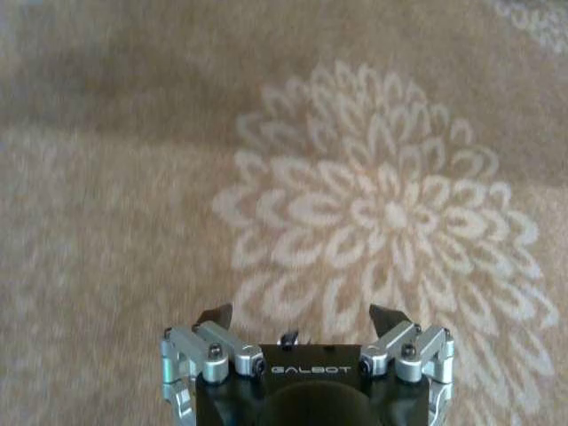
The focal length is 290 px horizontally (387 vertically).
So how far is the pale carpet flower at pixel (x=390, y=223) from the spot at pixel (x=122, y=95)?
Roughly 35.3 centimeters.

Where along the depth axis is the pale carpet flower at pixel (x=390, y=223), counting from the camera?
It's 36.2 centimeters away.

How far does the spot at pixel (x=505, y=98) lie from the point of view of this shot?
The spot at pixel (x=505, y=98) sits about 51.4 centimeters away.

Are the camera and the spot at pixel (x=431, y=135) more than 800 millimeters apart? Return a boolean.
false

